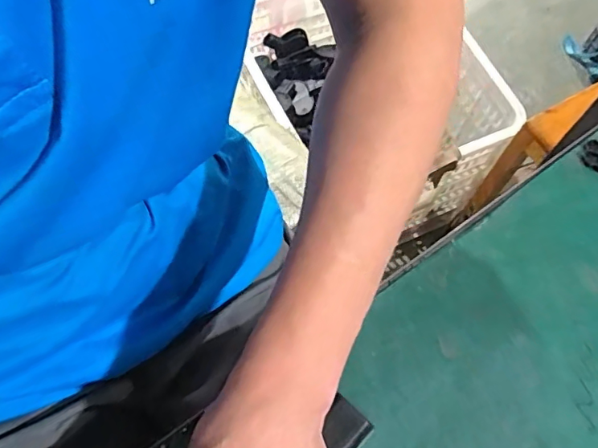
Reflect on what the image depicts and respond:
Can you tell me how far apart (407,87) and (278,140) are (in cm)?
37.8

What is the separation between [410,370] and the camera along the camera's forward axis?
34.7 cm

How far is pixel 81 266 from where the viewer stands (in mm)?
311

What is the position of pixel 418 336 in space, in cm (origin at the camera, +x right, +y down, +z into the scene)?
(8.7, 8.2, 35.7)

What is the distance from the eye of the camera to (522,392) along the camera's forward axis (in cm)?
34.3

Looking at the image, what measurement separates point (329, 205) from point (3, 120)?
0.457 feet

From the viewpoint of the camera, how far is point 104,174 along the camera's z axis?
0.251m

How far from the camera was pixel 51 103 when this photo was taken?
8.17 inches

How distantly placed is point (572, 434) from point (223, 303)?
27.2 centimetres

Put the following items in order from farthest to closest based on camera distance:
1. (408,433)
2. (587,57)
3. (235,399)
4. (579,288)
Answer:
(587,57)
(579,288)
(408,433)
(235,399)

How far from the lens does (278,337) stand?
0.239m

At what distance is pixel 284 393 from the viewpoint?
23.8 centimetres

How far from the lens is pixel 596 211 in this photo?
1.332 feet

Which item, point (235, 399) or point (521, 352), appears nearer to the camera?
point (235, 399)

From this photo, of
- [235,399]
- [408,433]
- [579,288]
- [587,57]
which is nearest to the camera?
[235,399]

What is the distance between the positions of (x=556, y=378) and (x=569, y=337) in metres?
0.033

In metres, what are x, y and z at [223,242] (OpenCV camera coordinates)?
(-0.060, 0.015, 0.403)

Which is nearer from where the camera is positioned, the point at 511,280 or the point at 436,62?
the point at 436,62

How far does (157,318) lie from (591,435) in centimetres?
32.1

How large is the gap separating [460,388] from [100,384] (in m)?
0.274

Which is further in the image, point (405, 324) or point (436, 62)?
point (405, 324)

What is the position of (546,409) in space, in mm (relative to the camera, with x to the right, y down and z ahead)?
(173, 130, 338)

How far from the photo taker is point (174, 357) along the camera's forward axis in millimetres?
411
